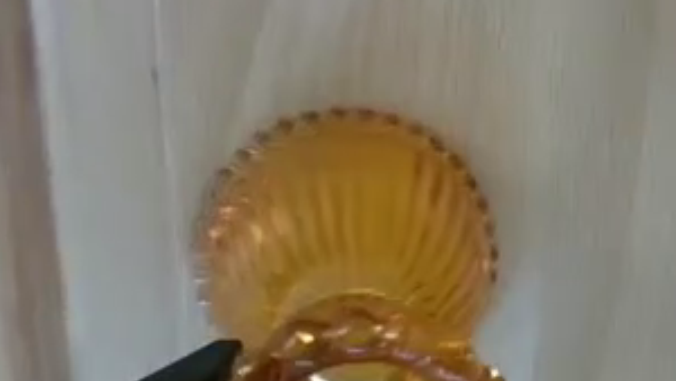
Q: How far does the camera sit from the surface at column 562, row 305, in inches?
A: 6.9 inches.
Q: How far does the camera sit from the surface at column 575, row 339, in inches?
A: 7.0 inches.
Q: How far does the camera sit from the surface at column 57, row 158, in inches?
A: 8.4 inches.
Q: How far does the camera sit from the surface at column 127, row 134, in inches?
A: 8.3 inches.
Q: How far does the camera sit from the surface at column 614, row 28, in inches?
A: 6.5 inches.
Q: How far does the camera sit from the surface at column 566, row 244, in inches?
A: 6.8 inches.
